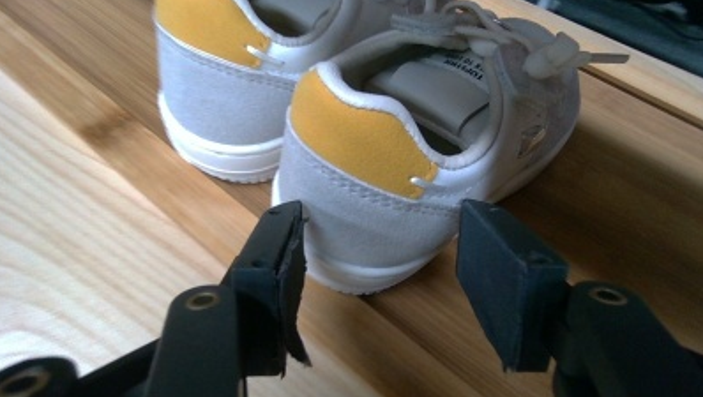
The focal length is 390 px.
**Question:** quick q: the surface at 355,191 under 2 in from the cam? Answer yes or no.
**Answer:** No.

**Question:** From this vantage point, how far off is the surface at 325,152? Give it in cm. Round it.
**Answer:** 10 cm.

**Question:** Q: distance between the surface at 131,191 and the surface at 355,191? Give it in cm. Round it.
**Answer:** 10 cm.

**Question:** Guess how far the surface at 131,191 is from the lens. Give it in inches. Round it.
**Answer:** 6 in.

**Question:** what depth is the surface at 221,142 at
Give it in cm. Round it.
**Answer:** 14 cm.

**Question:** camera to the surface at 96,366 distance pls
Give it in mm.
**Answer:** 120 mm.

